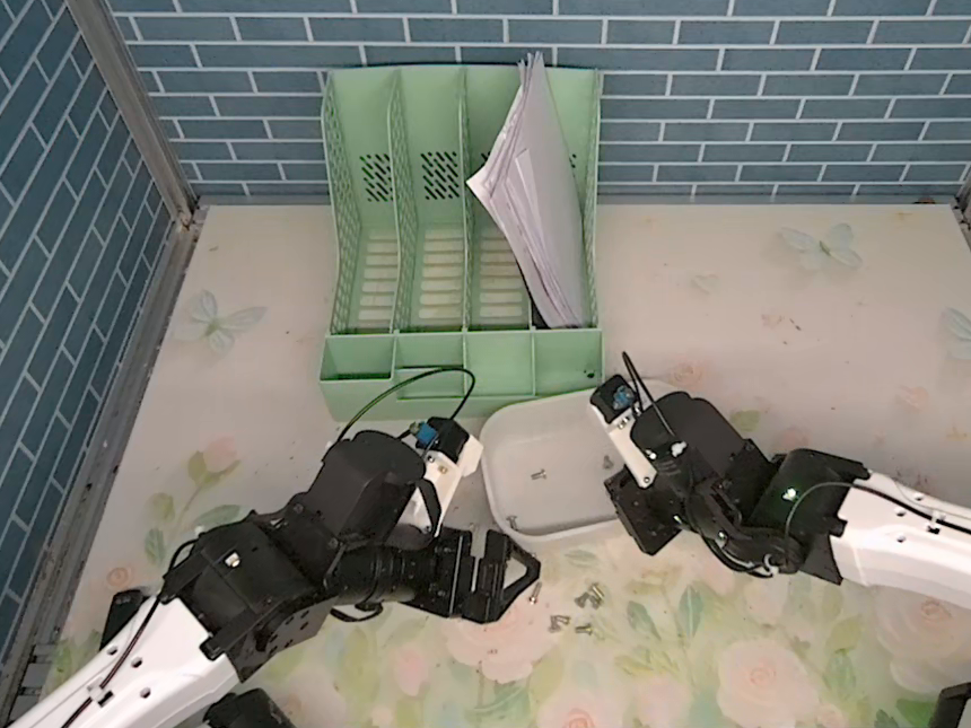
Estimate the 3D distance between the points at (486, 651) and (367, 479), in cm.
38.2
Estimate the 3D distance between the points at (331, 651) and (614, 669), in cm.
28.4
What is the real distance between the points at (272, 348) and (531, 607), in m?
0.473
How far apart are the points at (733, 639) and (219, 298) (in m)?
0.765
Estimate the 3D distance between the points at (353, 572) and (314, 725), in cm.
31.0
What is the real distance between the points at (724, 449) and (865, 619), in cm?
37.9
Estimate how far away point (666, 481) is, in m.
0.635
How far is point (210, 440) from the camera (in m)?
0.985
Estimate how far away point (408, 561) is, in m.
0.623
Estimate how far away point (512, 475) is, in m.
0.952
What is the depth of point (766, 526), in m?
0.574
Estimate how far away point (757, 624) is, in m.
0.853
